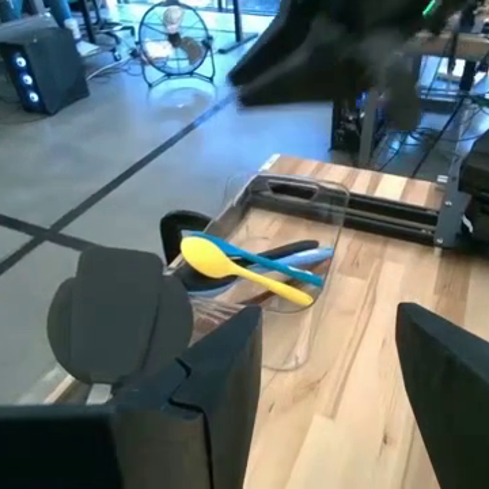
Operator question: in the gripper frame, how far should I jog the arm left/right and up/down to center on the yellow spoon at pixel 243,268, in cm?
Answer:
left: 6.7 / down: 13.3
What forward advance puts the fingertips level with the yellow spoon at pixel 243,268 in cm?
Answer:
35.9
